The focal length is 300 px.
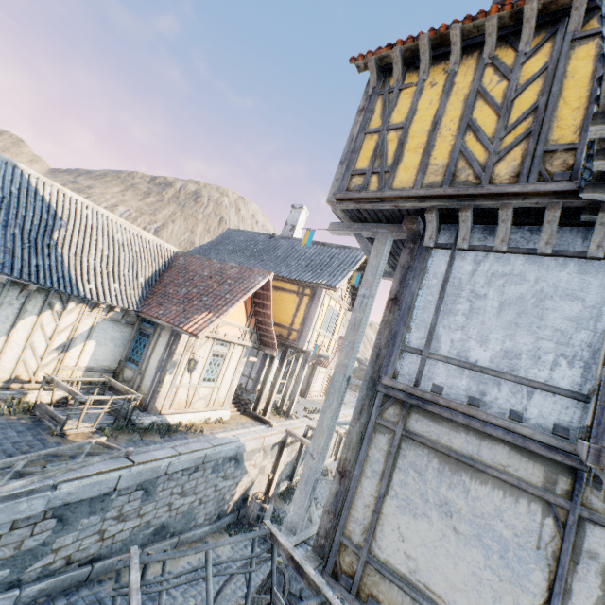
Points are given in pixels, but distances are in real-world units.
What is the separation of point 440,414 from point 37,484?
23.6 ft

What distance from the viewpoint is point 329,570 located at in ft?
14.7

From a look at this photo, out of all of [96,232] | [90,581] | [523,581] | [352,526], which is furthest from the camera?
[96,232]

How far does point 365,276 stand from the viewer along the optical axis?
588 cm

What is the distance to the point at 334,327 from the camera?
54.9ft

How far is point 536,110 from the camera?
168 inches

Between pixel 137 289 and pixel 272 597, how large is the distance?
10.2m

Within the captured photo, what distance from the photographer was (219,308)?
10.4 meters

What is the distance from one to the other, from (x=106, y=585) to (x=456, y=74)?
1271 centimetres

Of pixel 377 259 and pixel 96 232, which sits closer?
pixel 377 259

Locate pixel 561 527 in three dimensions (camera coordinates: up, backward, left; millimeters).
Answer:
(-2495, -3348, -2861)

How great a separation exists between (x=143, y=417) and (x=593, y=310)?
10.9m

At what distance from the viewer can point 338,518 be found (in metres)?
4.68

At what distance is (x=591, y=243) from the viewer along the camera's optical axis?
3836mm

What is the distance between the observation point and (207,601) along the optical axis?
367 centimetres

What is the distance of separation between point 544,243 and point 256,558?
584 cm

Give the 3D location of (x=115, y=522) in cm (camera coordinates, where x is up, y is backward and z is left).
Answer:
(-527, -725, 448)

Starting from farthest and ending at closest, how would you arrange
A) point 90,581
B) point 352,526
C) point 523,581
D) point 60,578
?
point 90,581 → point 60,578 → point 352,526 → point 523,581

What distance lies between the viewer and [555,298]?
3.98 metres

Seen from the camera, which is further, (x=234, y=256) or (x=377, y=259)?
(x=234, y=256)

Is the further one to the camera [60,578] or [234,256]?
[234,256]

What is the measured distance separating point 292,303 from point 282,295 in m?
0.78

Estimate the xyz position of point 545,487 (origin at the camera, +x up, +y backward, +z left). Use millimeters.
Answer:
(-2143, -3508, -2823)
